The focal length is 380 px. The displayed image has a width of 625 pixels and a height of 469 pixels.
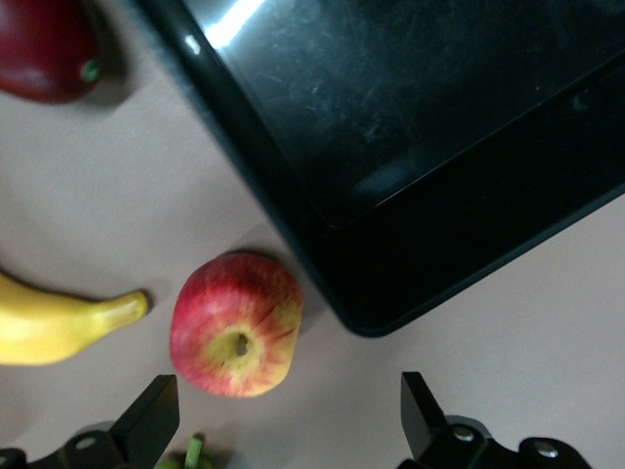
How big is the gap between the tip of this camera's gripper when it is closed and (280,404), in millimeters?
113

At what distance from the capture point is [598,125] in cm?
16.4

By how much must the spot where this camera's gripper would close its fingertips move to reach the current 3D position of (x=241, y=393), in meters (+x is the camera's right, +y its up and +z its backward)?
(-0.026, -0.015, -0.023)

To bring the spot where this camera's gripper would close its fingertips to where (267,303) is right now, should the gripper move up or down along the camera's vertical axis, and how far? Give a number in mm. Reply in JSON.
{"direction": "up", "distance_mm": 32}

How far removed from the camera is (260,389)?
188mm

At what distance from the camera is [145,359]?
0.242m

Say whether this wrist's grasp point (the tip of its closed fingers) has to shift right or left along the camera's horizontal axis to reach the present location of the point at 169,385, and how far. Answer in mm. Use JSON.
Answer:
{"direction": "left", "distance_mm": 45}

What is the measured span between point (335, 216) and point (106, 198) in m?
0.128

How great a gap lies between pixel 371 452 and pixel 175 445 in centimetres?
14.4

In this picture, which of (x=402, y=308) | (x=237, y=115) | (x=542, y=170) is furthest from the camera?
(x=237, y=115)

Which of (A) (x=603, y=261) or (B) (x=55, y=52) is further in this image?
(A) (x=603, y=261)

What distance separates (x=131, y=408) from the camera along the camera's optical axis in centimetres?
12.2

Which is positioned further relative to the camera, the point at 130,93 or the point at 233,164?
the point at 130,93

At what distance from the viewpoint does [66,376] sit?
0.792 feet

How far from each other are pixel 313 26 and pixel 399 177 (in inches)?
3.60

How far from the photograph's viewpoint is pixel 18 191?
0.668 ft

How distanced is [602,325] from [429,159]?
182 millimetres

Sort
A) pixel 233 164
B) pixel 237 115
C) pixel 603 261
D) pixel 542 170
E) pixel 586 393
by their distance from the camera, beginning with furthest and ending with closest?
pixel 586 393 → pixel 603 261 → pixel 237 115 → pixel 542 170 → pixel 233 164

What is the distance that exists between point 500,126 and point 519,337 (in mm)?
147

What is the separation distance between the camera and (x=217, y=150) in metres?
0.206

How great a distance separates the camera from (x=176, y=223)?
0.217 meters

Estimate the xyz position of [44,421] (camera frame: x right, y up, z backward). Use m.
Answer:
(-0.181, -0.122, -0.250)

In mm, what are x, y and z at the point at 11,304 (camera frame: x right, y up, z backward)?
(-163, -35, -201)

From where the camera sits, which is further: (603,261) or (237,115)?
(603,261)

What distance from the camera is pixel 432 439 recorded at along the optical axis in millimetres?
109

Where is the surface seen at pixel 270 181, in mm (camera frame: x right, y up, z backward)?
(-24, 30, -201)

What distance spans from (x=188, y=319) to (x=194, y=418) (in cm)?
12.7
